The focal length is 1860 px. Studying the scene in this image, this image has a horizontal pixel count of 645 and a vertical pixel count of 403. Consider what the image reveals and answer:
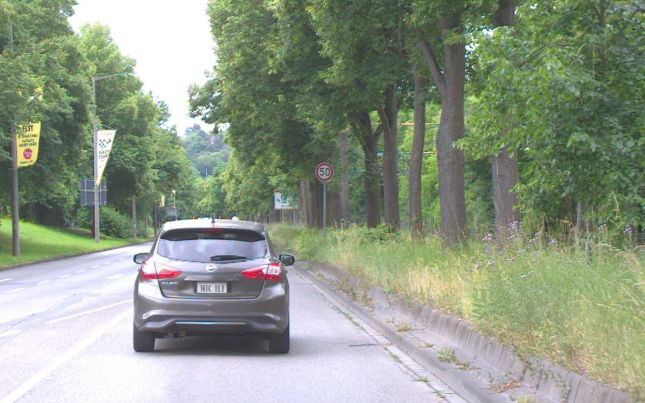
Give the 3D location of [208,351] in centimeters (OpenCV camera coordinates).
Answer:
(-132, 172, 2138)

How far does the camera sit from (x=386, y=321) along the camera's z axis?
27277 mm

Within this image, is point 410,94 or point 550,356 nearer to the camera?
point 550,356

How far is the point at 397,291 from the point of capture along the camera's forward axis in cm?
3099

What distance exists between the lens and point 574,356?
14.0 metres

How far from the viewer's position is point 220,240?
2026 centimetres

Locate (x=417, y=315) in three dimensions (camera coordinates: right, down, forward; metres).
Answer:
(1.34, 1.60, 26.40)

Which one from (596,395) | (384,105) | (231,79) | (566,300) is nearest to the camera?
(596,395)

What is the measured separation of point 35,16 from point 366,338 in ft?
160

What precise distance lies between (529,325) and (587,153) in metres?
6.75

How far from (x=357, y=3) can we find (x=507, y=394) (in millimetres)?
18517

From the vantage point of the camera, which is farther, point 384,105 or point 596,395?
point 384,105

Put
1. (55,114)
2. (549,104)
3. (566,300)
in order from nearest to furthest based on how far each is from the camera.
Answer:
(566,300) < (549,104) < (55,114)

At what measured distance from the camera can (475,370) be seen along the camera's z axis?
57.7ft

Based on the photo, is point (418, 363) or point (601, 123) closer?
point (418, 363)

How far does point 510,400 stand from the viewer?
48.2 feet

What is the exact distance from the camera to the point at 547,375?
1464cm

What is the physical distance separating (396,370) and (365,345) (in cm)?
409

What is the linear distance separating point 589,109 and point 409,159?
3160cm

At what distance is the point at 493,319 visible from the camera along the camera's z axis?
19111mm

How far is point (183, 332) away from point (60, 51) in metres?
52.5

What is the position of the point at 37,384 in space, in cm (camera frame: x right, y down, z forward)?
(-261, 166, 1689)

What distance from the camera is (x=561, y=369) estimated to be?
14615 mm
